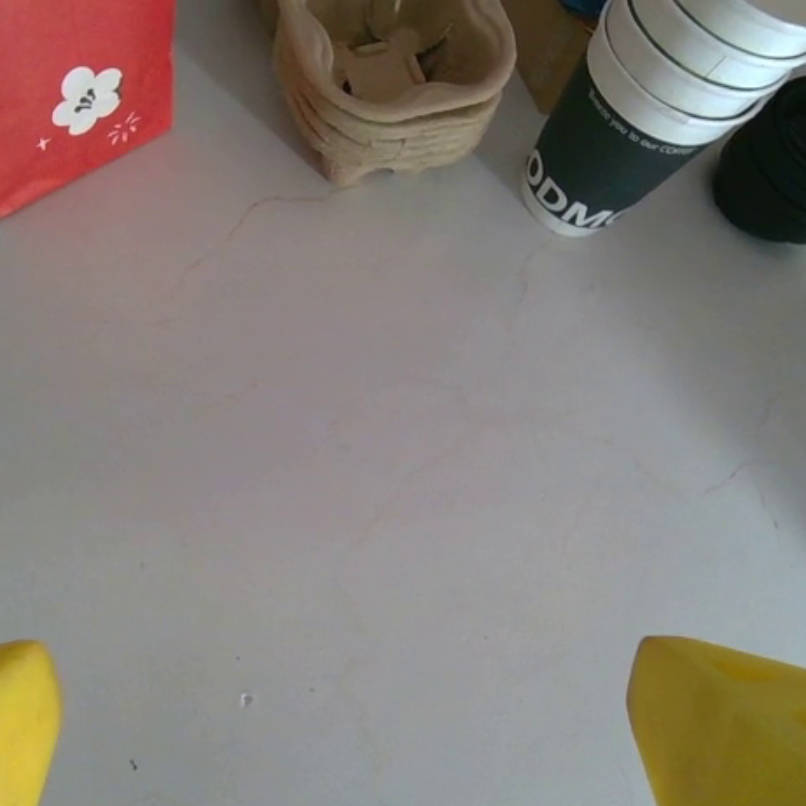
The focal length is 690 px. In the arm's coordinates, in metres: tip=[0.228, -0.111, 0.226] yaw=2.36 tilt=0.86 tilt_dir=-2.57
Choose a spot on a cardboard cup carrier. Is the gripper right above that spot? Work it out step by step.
Cardboard cup carrier: pixel (392, 79)
Spot straight below the gripper: (219, 690)
Error right in the picture ≈ 0.070 m
Error up in the picture ≈ 0.300 m
Picture right, in the arm's axes = (cos(yaw), sin(yaw)) = (cos(2.36), sin(2.36)) = (-0.710, 0.704)
Picture up, in the arm's axes = (-sin(yaw), cos(yaw)) = (-0.704, -0.710)
Move = error right × picture right + error up × picture up = 0.070 × (-0.710, 0.704) + 0.300 × (-0.704, -0.710) = (-0.261, -0.164) m
Goal = tip + move = (0.228, -0.111) + (-0.261, -0.164) = (-0.033, -0.275) m
Distance to move = √((-0.261)² + (-0.164)²) = 0.308 m
Lined up (within 0.02 m)? 0.308 ≥ 0.02, so no
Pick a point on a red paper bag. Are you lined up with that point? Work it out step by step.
Red paper bag: pixel (35, 90)
Spot straight below the gripper: (219, 690)
Error right in the picture ≈ -0.094 m
Error up in the picture ≈ 0.228 m
Picture right, in the arm's axes = (cos(yaw), sin(yaw)) = (cos(2.36), sin(2.36)) = (-0.710, 0.704)
Picture up, in the arm's axes = (-sin(yaw), cos(yaw)) = (-0.704, -0.710)
Move = error right × picture right + error up × picture up = -0.094 × (-0.710, 0.704) + 0.228 × (-0.704, -0.710) = (-0.094, -0.228) m
Goal = tip + move = (0.228, -0.111) + (-0.094, -0.228) = (0.134, -0.339) m
Distance to move = √((-0.094)² + (-0.228)²) = 0.247 m
Lined up (within 0.02 m)? 0.247 ≥ 0.02, so no
